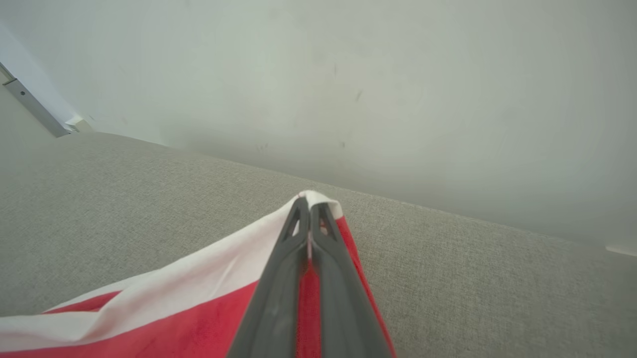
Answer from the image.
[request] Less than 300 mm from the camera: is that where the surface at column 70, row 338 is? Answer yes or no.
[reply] Yes.
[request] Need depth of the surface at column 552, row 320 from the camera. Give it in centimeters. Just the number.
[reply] 12.7
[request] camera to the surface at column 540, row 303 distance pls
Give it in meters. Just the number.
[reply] 0.133
